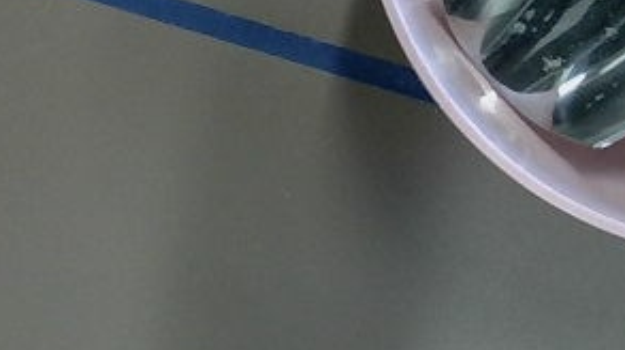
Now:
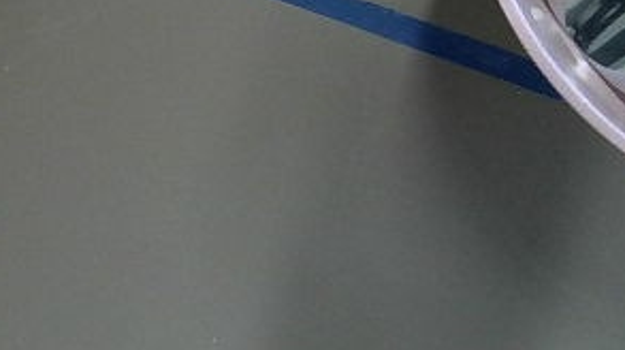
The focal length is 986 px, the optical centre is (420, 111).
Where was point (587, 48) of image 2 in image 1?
[497, 76]
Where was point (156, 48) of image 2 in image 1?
[80, 85]
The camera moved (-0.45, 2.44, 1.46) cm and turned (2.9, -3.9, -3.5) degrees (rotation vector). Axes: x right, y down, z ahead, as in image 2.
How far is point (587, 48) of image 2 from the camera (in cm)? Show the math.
In image 1: (497, 76)
Lens distortion: small
Corrected for the turn = (497, 76) rotated by (-2.9, 3.9, 3.5) degrees = (565, 133)
Shift in y = 133 − 48 = 85 px
Pixels from centre = 133 − 111 = 22 px
Depth = (focal length × move down − pixels from centre × move ahead) / shift = (986 × 2.44 − 22 × 1.46) / 85 = (2405.84 − 32.12) / 85 = 2373.72 / 85 = 27.9 cm
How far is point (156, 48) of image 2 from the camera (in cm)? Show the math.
In image 1: (80, 85)
Lens distortion: small
Corrected for the turn = (80, 85) rotated by (-2.9, 3.9, 3.5) degrees = (154, 117)
Shift in y = 117 − 48 = 69 px
Pixels from centre = 117 − 111 = 6 px
Depth = (focal length × move down − pixels from centre × move ahead) / shift = (986 × 2.44 − 6 × 1.46) / 69 = (2405.84 − 8.76) / 69 = 2397.08 / 69 = 34.7 cm
